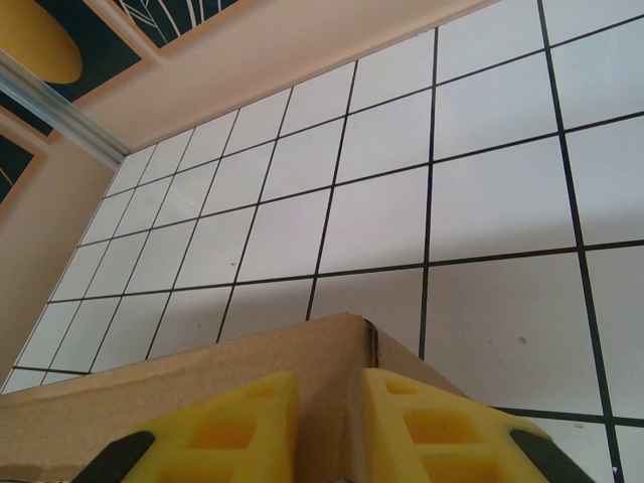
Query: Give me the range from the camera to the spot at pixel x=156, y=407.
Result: Roughly 13.0 cm.
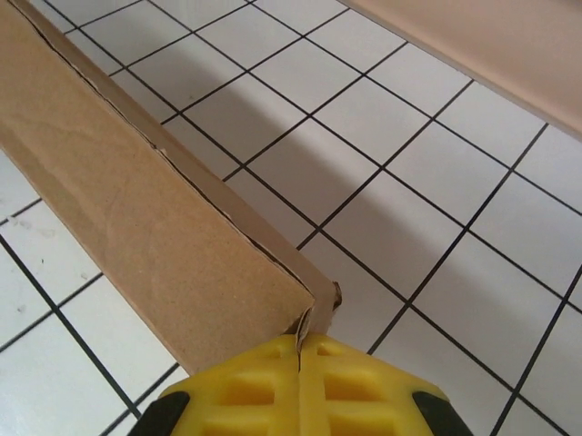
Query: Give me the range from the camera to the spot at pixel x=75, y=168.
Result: Roughly 15.3 cm.
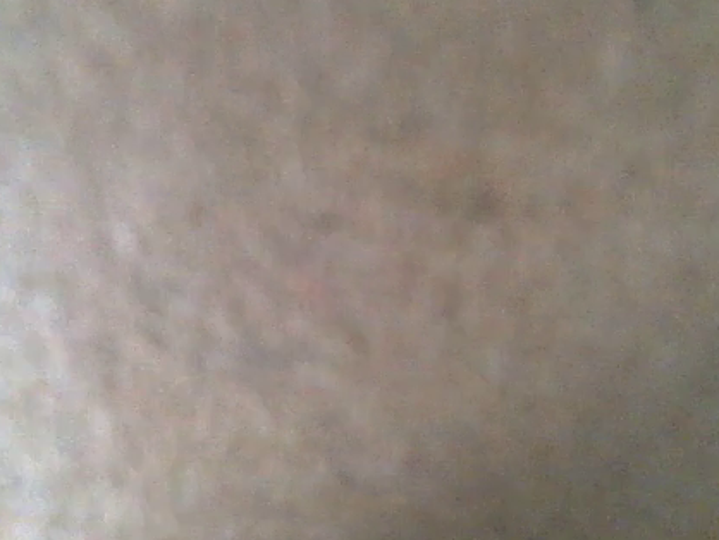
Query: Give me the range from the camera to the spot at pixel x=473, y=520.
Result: Roughly 3.0 cm.
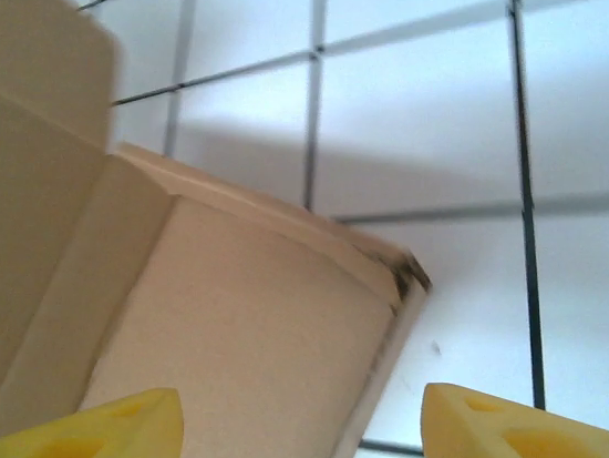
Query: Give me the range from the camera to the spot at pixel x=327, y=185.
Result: Roughly 22.3 cm.
